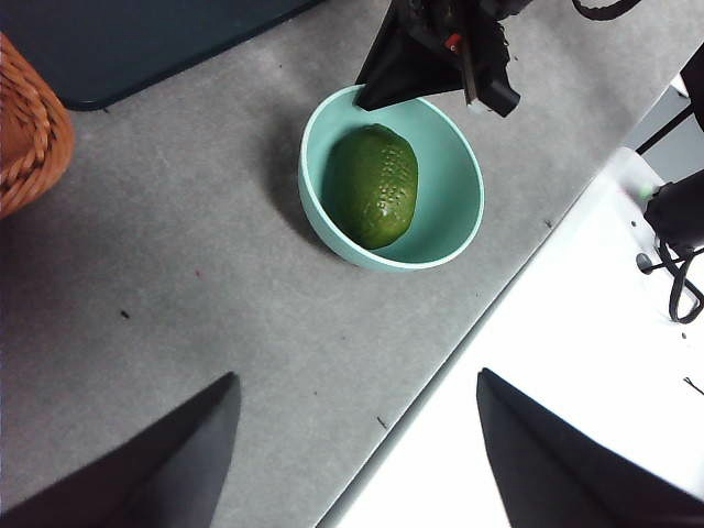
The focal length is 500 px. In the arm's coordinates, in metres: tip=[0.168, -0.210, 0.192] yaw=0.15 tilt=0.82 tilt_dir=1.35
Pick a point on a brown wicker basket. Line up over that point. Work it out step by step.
Brown wicker basket: at (35, 125)
Going straight down, the gripper lands at: (249, 435)
Error right in the image ≈ -0.113 m
Error up in the image ≈ 0.120 m
Image right, in the arm's axes = (cos(yaw), sin(yaw)) = (cos(0.15), sin(0.15)) = (0.989, 0.149)
Image up, in the arm's axes = (-sin(yaw), cos(yaw)) = (-0.149, 0.989)
Move = error right × image right + error up × image up = -0.113 × (0.989, 0.149) + 0.120 × (-0.149, 0.989) = (-0.130, 0.102) m
Target = tip + move = (0.168, -0.210) + (-0.130, 0.102) = (0.038, -0.108) m
Length of the move = √((-0.130)² + 0.102²) = 0.165 m
Lined up already (within 0.02 m)? 0.165 ≥ 0.02, so no
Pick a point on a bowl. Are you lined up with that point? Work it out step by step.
Bowl: at (443, 228)
Going straight down, the gripper lands at: (249, 435)
Error right in the image ≈ 0.110 m
Error up in the image ≈ 0.128 m
Image right, in the arm's axes = (cos(yaw), sin(yaw)) = (cos(0.15), sin(0.15)) = (0.989, 0.149)
Image up, in the arm's axes = (-sin(yaw), cos(yaw)) = (-0.149, 0.989)
Move = error right × image right + error up × image up = 0.110 × (0.989, 0.149) + 0.128 × (-0.149, 0.989) = (0.090, 0.143) m
Target = tip + move = (0.168, -0.210) + (0.090, 0.143) = (0.258, -0.067) m
Length of the move = √(0.090² + 0.143²) = 0.169 m
Lined up (within 0.02 m)? 0.169 ≥ 0.02, so no
